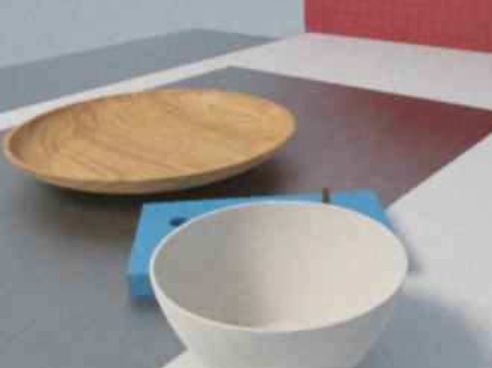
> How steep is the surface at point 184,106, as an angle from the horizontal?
33 deg
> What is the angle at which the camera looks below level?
23 deg
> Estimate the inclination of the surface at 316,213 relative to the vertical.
10 deg
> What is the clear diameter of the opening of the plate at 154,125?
22.3 cm
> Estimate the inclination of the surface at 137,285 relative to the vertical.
0 deg
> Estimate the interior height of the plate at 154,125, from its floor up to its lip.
2.2 cm
